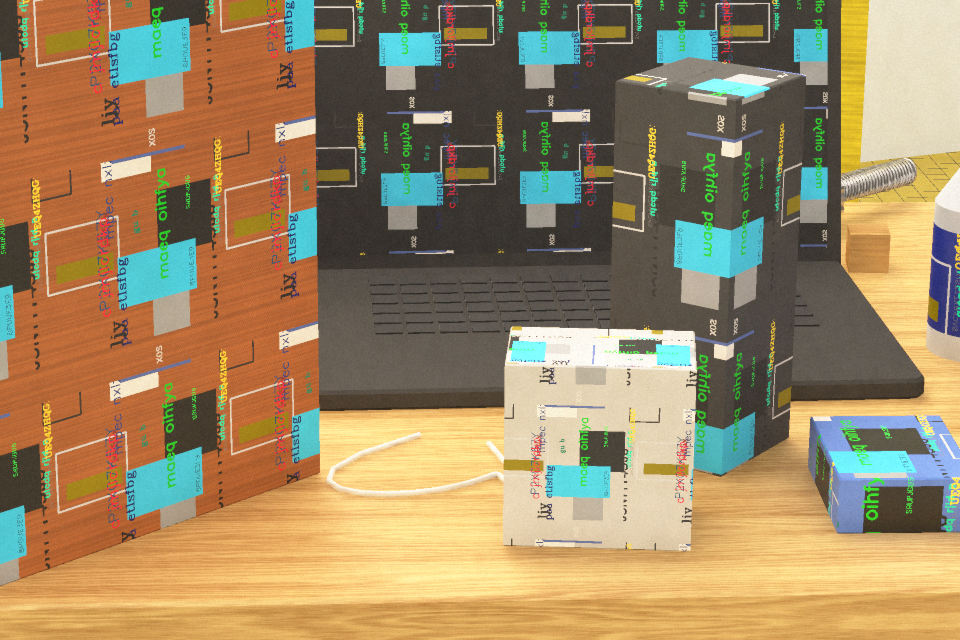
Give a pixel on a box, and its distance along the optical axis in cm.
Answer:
(886, 473), 123.7 cm

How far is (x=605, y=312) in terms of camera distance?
5.006 feet

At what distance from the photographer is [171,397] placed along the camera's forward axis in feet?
4.012

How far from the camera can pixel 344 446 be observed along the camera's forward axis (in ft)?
4.418

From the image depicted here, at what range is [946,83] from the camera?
18.071 feet

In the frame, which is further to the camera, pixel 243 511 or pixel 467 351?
pixel 467 351

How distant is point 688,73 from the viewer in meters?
1.300

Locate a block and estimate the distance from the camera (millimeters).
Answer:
[867,248], 1646 millimeters

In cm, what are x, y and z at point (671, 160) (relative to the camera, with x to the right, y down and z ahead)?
(9.6, -8.0, 127.7)

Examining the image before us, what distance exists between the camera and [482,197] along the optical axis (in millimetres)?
1612

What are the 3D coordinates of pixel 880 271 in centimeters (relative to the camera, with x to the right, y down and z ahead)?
(26.0, -3.1, 165.0)

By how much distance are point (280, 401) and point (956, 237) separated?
0.428 metres

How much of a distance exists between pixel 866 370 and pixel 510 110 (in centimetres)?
31.0

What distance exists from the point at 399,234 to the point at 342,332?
0.138 metres

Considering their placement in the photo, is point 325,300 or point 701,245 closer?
point 701,245

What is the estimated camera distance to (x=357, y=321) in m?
1.509

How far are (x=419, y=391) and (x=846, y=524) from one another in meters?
0.272

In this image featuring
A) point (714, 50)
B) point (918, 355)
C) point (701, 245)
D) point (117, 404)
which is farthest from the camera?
point (714, 50)

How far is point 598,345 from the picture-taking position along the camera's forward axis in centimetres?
121.9
